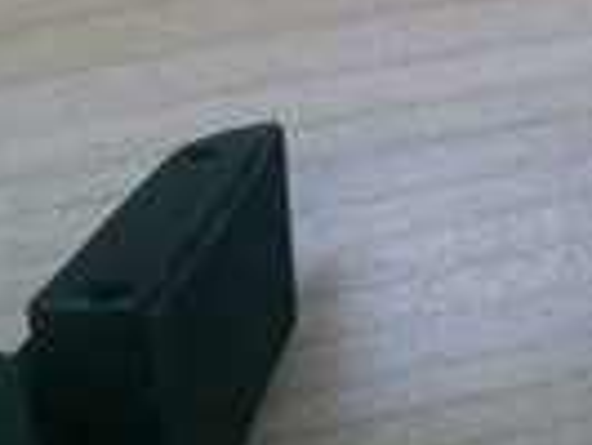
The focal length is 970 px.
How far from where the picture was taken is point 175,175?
86 mm

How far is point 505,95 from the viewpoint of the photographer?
118 millimetres

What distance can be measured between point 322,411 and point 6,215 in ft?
0.149

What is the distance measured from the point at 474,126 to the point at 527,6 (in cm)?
2.0

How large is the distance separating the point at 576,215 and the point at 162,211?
0.170 ft

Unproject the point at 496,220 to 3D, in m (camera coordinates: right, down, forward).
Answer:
(0.023, 0.000, 0.111)

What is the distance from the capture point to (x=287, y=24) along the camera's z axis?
128mm

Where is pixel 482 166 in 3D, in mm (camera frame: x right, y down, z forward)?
(23, -7, 114)

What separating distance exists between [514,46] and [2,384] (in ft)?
0.252

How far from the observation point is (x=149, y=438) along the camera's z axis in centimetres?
7.0

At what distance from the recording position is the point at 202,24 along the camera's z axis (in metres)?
0.130

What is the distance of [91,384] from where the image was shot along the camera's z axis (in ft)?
0.228

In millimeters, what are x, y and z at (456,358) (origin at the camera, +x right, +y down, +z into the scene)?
(18, 15, 106)

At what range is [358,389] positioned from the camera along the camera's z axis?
0.106 metres

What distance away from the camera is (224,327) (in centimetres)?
7.9

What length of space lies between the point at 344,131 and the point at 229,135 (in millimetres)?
31

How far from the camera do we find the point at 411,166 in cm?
11.6
